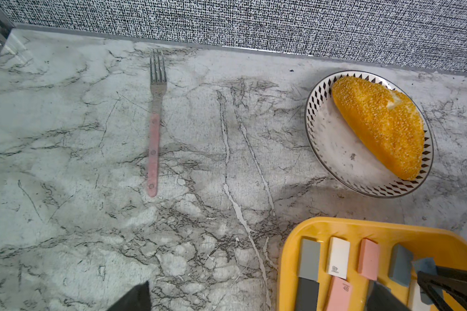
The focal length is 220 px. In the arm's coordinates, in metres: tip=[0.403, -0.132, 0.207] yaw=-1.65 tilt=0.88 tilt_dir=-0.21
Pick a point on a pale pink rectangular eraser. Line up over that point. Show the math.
Pale pink rectangular eraser: at (370, 248)
Going straight down, the gripper lands at: (229, 278)
Gap right in the picture ≈ 0.182 m
Gap up in the picture ≈ 0.033 m
Picture right, in the arm's axes = (cos(yaw), sin(yaw)) = (cos(-1.65), sin(-1.65)) = (-0.079, -0.997)
Picture up, in the arm's axes = (-sin(yaw), cos(yaw)) = (0.997, -0.079)
Move = gap right × picture right + gap up × picture up = 0.182 × (-0.079, -0.997) + 0.033 × (0.997, -0.079) = (0.019, -0.184) m
New position = tip + move = (0.403, -0.132) + (0.019, -0.184) = (0.422, -0.316) m
Distance to move = √(0.019² + (-0.184)²) = 0.185 m
Lined up before moving (within 0.02 m)? 0.185 ≥ 0.02, so no
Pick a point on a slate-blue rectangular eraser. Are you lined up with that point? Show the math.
Slate-blue rectangular eraser: at (401, 254)
Going straight down, the gripper lands at: (229, 278)
Gap right in the picture ≈ 0.227 m
Gap up in the picture ≈ 0.027 m
Picture right, in the arm's axes = (cos(yaw), sin(yaw)) = (cos(-1.65), sin(-1.65)) = (-0.079, -0.997)
Picture up, in the arm's axes = (-sin(yaw), cos(yaw)) = (0.997, -0.079)
Move = gap right × picture right + gap up × picture up = 0.227 × (-0.079, -0.997) + 0.027 × (0.997, -0.079) = (0.009, -0.228) m
New position = tip + move = (0.403, -0.132) + (0.009, -0.228) = (0.412, -0.360) m
Distance to move = √(0.009² + (-0.228)²) = 0.228 m
Lined up (within 0.02 m)? 0.228 ≥ 0.02, so no
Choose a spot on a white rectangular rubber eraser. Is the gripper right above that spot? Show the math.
White rectangular rubber eraser: at (338, 245)
Going straight down, the gripper lands at: (229, 278)
Gap right in the picture ≈ 0.140 m
Gap up in the picture ≈ 0.036 m
Picture right, in the arm's axes = (cos(yaw), sin(yaw)) = (cos(-1.65), sin(-1.65)) = (-0.079, -0.997)
Picture up, in the arm's axes = (-sin(yaw), cos(yaw)) = (0.997, -0.079)
Move = gap right × picture right + gap up × picture up = 0.140 × (-0.079, -0.997) + 0.036 × (0.997, -0.079) = (0.025, -0.142) m
New position = tip + move = (0.403, -0.132) + (0.025, -0.142) = (0.428, -0.274) m
Distance to move = √(0.025² + (-0.142)²) = 0.144 m
Lined up (within 0.02 m)? 0.144 ≥ 0.02, so no
